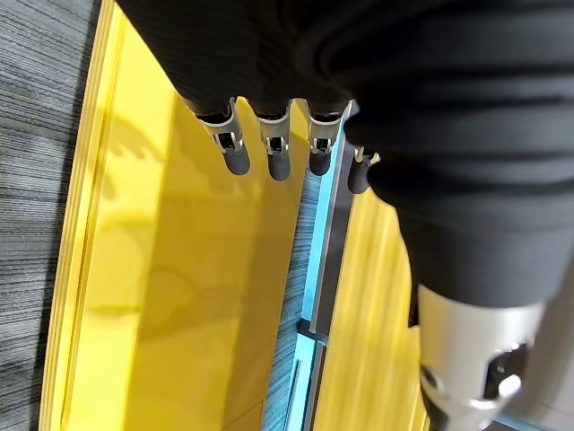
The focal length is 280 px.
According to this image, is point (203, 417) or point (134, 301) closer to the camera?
point (134, 301)

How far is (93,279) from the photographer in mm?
307

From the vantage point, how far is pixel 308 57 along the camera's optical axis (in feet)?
0.203

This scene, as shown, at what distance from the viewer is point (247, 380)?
57.0 centimetres

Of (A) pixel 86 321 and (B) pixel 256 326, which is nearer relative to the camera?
(A) pixel 86 321

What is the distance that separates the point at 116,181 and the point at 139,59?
5.24 inches

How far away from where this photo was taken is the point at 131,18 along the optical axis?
0.069 meters

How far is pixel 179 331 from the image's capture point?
16.05 inches

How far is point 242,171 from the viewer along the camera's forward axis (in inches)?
6.92

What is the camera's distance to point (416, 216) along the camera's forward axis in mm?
58

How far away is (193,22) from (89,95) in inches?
11.93

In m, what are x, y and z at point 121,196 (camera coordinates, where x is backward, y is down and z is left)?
(-0.313, -0.039, 0.190)

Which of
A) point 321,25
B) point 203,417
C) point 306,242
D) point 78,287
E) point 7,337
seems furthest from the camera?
point 306,242

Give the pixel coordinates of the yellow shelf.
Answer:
(180,270)

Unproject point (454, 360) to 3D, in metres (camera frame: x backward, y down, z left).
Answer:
(-0.064, 0.029, -0.037)

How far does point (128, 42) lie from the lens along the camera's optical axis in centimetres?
29.0

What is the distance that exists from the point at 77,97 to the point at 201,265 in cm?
28.9

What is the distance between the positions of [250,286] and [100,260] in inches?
10.12
